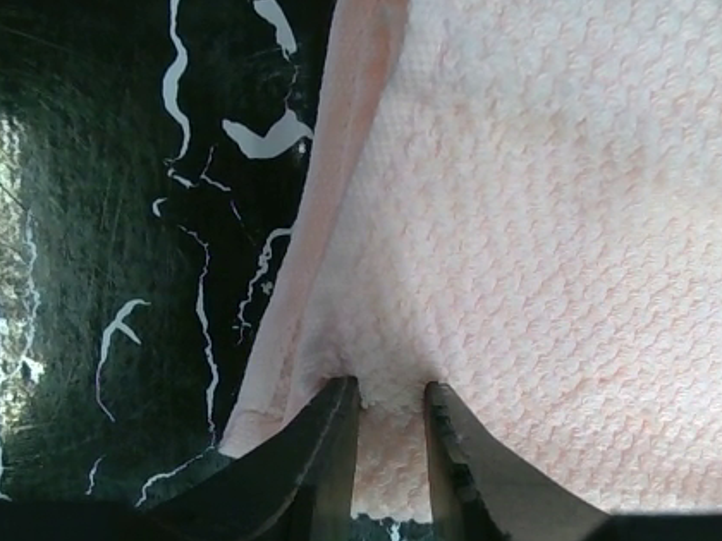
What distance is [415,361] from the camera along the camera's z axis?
14.6cm

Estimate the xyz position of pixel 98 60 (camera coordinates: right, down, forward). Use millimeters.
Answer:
(-47, -37, 124)

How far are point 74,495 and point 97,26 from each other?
9.6 cm

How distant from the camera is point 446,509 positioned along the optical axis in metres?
0.104

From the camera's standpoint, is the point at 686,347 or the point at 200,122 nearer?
the point at 200,122

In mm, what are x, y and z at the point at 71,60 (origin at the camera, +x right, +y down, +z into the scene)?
(-51, -37, 123)

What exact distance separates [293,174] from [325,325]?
32 millimetres

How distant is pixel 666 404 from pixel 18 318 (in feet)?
0.479

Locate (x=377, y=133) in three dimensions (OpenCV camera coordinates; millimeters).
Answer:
(3, -27, 132)

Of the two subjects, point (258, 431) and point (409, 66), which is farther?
point (258, 431)

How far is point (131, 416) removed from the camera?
0.143 metres

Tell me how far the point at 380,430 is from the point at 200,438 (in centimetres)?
4.0

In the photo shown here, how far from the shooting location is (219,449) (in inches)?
5.90

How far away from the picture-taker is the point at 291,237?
14.1 centimetres

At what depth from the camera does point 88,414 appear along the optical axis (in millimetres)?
141

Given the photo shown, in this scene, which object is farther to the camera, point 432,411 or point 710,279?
point 710,279

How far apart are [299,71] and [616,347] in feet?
0.304

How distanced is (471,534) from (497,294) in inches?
3.07

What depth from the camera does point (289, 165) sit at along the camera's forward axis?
0.137 metres

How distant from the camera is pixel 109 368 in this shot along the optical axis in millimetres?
139

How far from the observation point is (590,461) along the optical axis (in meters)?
0.160
